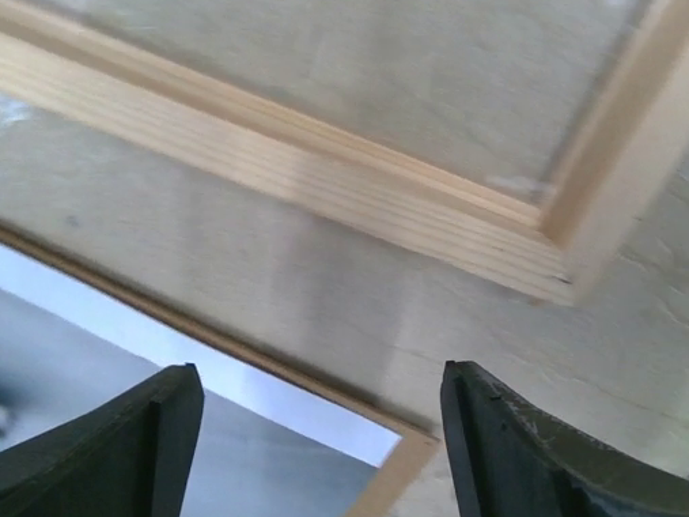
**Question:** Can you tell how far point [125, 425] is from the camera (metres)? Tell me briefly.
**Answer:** 0.099m or so.

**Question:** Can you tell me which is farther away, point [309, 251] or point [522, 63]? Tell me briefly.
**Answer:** Point [309, 251], I'd say.

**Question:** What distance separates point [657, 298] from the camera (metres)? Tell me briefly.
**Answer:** Approximately 0.178m.

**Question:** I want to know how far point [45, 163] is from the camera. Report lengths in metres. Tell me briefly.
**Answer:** I'd say 0.170m.

